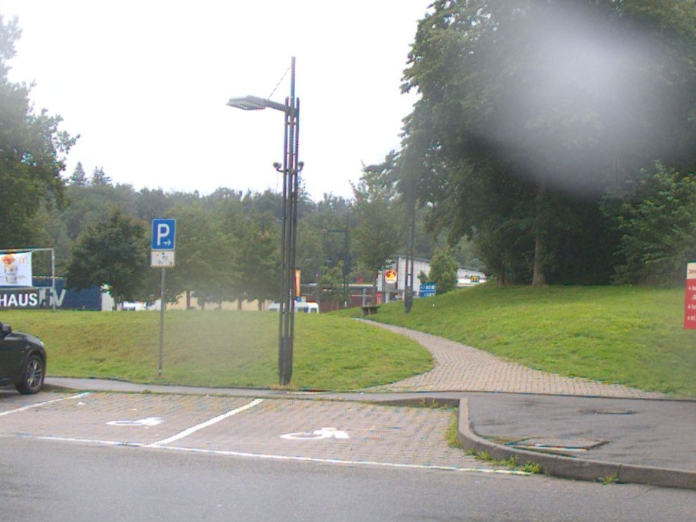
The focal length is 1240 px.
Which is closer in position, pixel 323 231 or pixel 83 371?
pixel 83 371

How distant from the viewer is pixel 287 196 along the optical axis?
23.2m

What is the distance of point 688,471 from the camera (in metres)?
10.6

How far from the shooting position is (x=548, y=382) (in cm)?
2157

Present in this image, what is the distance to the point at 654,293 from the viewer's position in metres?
38.2

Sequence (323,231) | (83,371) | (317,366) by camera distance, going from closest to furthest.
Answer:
1. (317,366)
2. (83,371)
3. (323,231)

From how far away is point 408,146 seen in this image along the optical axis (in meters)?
43.9

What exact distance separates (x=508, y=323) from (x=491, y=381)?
12.0 meters

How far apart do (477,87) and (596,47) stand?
593 cm

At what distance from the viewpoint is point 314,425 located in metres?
16.6

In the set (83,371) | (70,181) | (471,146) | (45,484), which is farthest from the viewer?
(70,181)

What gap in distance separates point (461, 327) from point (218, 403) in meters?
17.2

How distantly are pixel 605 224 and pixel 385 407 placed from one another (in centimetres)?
3053

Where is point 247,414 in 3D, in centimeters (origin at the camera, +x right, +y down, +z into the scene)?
(-149, 217, 1835)

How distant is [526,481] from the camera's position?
36.0ft

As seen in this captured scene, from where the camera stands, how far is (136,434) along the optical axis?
15723mm

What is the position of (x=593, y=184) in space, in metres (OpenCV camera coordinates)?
(9.54, -2.84, 47.83)

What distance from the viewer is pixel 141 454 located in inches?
533

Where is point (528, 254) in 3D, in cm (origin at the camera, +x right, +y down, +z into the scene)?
(741, -28, 5048)

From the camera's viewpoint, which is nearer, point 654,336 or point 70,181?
point 654,336

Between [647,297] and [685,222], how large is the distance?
165 inches

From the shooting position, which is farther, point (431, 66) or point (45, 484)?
point (431, 66)

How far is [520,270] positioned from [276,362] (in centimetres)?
2587
